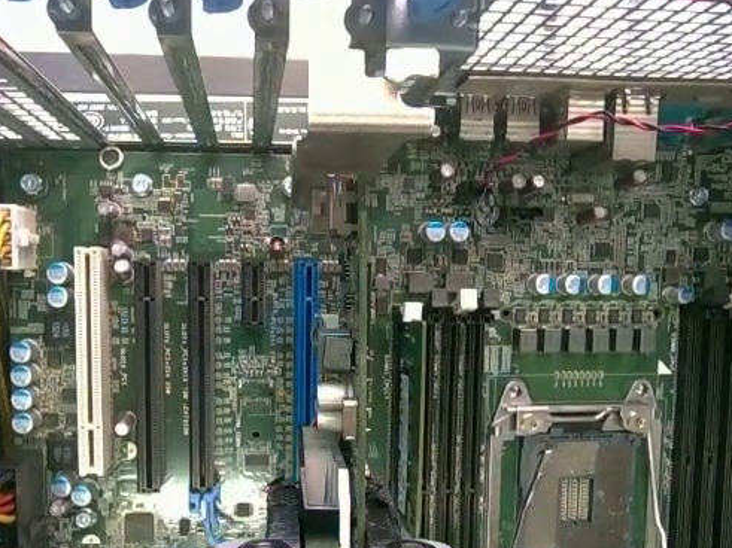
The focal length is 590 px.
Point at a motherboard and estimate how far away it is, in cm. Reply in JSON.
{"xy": [456, 317], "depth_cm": 23.5}
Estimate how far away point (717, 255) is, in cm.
24.6
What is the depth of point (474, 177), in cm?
23.5
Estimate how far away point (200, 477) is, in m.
0.230
